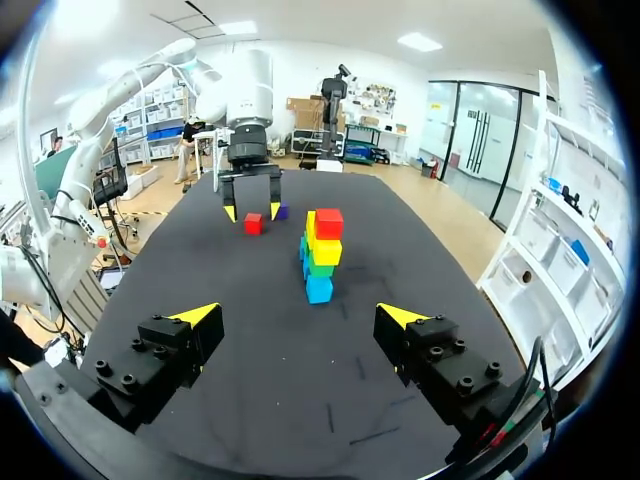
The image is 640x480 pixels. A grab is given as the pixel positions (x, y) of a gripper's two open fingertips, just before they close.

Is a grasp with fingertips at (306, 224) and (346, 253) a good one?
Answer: Yes

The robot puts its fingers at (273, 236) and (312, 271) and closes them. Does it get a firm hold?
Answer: No

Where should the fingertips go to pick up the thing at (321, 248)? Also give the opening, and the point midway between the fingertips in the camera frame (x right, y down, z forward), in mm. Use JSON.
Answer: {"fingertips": [[304, 216], [344, 247]], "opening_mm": 85, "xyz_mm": [23, -3, 286]}

